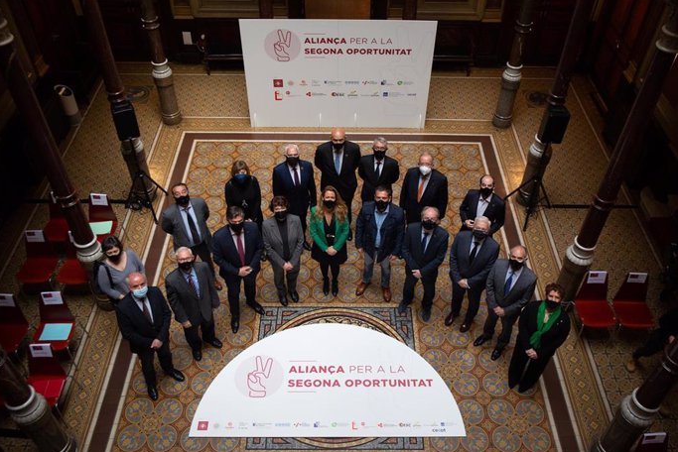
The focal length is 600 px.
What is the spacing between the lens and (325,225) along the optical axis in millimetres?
6641

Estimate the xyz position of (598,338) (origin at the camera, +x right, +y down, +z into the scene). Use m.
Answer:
(3.04, 1.32, 7.05)

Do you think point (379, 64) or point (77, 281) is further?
point (379, 64)

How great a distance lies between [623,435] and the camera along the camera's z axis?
5.44 metres

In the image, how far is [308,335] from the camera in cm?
608

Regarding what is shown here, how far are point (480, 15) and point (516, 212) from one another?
4446 mm

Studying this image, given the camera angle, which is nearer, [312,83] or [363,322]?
[363,322]

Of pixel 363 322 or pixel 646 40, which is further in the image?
pixel 646 40

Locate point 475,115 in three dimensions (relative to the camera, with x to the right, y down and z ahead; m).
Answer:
(2.41, -1.95, 10.56)

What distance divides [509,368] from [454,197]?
3133 mm

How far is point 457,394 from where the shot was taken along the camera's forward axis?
646 cm

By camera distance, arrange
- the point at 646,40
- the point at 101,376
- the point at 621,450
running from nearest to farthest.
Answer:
the point at 621,450 < the point at 101,376 < the point at 646,40

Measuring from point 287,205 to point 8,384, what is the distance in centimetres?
303

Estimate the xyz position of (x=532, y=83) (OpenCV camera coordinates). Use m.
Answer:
(3.67, -2.70, 11.36)

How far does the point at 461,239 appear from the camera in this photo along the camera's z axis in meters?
6.31

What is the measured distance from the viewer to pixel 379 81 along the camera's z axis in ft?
31.7

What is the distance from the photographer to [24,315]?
23.0 ft

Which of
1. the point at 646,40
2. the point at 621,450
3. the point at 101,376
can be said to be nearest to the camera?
the point at 621,450

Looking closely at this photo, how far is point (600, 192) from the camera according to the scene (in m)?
6.23

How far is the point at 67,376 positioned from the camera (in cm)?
654

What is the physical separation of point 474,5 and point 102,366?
8.85 metres

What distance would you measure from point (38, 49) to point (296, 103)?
4157 mm

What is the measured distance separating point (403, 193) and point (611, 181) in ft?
7.56
